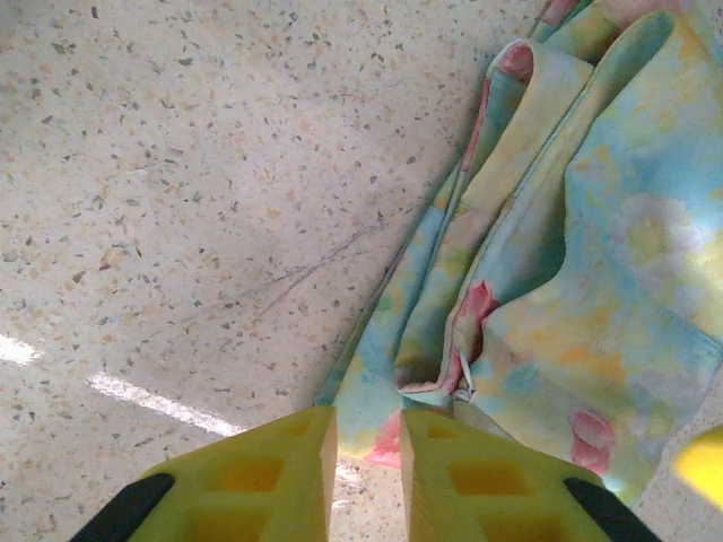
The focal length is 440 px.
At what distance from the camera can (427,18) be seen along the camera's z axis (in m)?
0.175

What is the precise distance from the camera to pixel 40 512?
16.1cm

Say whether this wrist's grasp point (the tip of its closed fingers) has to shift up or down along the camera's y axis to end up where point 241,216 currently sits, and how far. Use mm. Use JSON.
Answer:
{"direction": "up", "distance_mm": 55}

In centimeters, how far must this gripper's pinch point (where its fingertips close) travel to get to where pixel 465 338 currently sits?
9.4

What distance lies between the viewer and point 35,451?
0.512ft

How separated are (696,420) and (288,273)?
0.977ft

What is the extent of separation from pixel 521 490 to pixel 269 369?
13.3 cm

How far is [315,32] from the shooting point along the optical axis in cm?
16.1

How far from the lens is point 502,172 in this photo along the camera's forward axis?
0.186 metres

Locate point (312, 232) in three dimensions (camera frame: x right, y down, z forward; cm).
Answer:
(-2.0, -1.5, 17.6)

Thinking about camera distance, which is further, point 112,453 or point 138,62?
point 112,453

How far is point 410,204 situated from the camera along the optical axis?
188 millimetres

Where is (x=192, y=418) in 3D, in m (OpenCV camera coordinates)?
(-0.067, 0.059, 0.173)

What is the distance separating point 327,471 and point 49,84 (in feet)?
0.473

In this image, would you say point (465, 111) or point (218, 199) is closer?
point (218, 199)

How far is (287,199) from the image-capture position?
0.557ft

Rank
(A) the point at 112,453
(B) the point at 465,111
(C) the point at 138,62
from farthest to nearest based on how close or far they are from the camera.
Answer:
(B) the point at 465,111 > (A) the point at 112,453 > (C) the point at 138,62

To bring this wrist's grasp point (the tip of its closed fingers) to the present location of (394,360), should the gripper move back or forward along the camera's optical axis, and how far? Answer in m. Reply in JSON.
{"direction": "forward", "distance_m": 0.086}

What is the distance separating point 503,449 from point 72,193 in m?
0.150

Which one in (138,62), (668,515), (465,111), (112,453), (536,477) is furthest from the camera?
(668,515)

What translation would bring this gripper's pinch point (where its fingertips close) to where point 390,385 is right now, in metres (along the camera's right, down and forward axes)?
(0.010, 0.012, 0.084)

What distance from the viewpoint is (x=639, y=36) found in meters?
0.184

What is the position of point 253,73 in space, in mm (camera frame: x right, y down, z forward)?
(-39, -71, 157)

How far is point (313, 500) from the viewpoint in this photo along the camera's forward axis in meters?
0.064

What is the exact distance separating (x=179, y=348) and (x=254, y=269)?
0.135ft

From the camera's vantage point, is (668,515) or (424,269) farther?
(668,515)

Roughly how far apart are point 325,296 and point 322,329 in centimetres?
1.4
